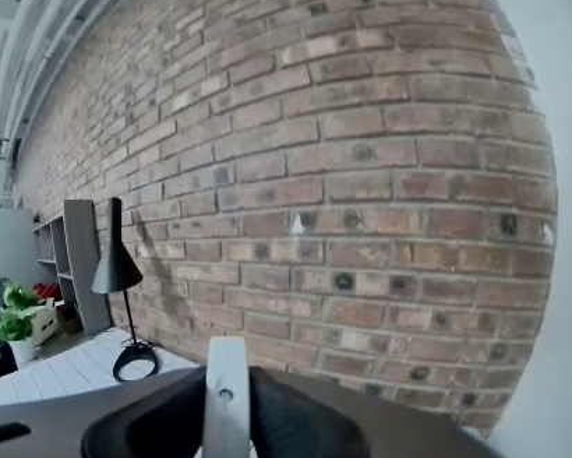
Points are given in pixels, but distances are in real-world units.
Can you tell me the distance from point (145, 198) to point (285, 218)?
45.7cm

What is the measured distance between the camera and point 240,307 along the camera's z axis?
48.5cm

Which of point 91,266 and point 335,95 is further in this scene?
point 91,266

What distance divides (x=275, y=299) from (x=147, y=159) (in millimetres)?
564

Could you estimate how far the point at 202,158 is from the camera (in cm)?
49.5

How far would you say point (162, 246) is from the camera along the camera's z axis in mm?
559

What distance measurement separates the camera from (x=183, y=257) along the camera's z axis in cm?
53.3

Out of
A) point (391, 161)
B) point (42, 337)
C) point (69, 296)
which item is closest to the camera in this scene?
point (391, 161)

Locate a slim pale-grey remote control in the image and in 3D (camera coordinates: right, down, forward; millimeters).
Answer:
(225, 405), at (-22, 76, 69)

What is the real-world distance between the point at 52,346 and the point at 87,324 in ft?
0.647

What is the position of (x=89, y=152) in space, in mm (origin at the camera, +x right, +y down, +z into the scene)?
(-844, -396, 685)

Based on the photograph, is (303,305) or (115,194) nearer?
(303,305)

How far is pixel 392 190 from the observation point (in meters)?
0.382

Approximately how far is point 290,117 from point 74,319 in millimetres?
1185

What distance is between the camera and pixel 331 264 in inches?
16.51

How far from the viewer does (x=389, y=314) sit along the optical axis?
0.388 m

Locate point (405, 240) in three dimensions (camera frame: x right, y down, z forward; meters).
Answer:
(0.216, 0.016, 0.379)

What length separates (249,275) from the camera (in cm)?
47.4
